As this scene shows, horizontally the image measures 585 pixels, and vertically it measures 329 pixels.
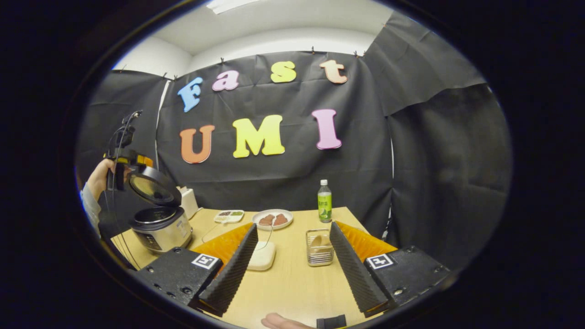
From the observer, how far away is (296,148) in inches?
36.58

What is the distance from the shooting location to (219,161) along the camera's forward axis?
3.017 ft

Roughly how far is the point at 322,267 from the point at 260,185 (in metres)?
0.715

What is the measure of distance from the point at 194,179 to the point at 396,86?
1533 mm

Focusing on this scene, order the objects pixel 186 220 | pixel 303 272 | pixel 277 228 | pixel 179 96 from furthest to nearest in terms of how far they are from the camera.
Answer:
pixel 179 96
pixel 277 228
pixel 186 220
pixel 303 272

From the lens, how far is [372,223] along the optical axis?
2.976 ft

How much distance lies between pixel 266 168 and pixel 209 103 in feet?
2.419

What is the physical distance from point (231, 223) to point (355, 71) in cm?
143.9

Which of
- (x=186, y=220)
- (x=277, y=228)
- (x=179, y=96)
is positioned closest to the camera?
(x=186, y=220)

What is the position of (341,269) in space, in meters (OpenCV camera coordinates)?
(0.136, 0.314, 0.287)

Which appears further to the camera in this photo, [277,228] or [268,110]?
[268,110]

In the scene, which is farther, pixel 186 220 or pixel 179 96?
pixel 179 96

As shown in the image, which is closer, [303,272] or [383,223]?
[303,272]

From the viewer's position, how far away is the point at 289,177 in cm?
93.1

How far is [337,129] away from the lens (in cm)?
88.8

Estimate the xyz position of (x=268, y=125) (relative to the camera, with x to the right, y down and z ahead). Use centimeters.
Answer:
(-15.3, -32.1, 93.5)

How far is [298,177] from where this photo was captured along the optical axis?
0.936m

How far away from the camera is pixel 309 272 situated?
29.7 centimetres

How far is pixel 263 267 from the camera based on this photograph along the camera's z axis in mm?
309

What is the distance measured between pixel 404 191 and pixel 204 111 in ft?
5.096

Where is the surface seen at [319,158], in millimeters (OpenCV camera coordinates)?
(179, -68, 913)

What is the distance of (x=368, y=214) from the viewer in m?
0.905

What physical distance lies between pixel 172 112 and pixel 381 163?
1.700m
